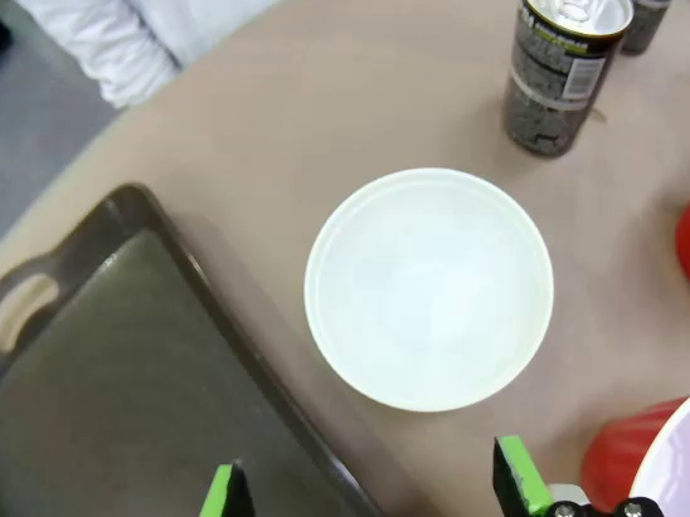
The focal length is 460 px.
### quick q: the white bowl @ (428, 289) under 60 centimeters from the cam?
Yes

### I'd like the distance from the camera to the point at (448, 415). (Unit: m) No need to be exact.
Around 0.23 meters

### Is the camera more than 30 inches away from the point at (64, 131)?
Yes

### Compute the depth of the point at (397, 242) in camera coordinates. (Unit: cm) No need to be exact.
Around 23 centimeters

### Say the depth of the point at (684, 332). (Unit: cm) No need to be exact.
Around 21 centimeters

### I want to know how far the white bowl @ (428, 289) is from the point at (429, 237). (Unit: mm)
Around 28 millimeters

